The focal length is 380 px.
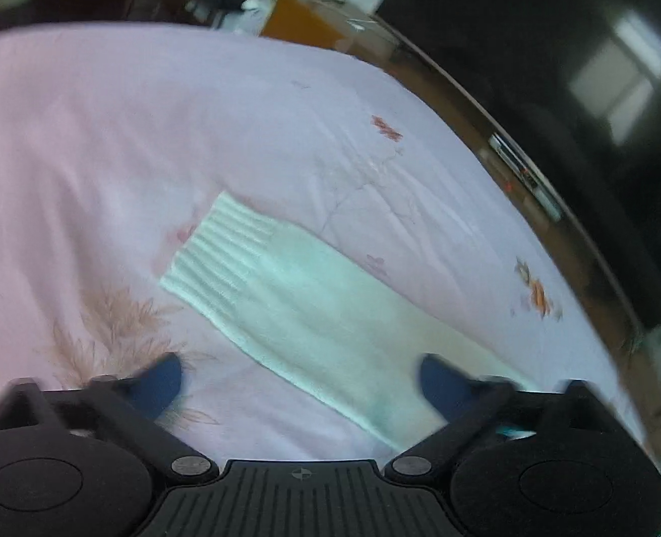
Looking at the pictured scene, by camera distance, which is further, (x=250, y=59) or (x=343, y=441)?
(x=250, y=59)

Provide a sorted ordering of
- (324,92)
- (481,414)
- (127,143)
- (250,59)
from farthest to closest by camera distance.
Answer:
(324,92) → (250,59) → (127,143) → (481,414)

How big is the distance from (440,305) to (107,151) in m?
0.23

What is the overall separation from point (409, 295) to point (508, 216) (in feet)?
0.89

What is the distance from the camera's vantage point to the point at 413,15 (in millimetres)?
902

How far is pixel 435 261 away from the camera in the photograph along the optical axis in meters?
0.28

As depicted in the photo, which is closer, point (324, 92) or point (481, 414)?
point (481, 414)

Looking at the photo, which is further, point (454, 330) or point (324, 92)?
point (324, 92)

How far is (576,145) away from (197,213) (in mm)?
937

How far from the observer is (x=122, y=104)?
0.19 metres

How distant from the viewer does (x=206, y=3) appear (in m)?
1.49

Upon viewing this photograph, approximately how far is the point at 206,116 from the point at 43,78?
0.12 meters

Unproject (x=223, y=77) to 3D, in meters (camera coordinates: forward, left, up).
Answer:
(0.262, 0.082, 0.151)

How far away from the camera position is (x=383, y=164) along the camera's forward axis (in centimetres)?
31.6

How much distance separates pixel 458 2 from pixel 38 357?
1.14 m

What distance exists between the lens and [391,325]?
0.712 ft

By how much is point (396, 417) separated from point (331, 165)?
179 millimetres

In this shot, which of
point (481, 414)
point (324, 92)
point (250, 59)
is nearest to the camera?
point (481, 414)

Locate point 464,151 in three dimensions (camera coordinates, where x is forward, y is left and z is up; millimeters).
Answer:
(468, -181, 155)

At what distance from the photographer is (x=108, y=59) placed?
20.4cm

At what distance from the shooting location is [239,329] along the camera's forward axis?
0.16m

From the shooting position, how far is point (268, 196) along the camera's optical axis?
21.7 centimetres

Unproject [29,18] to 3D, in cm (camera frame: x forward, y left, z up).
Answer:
(108.3, 144.4, 124.4)
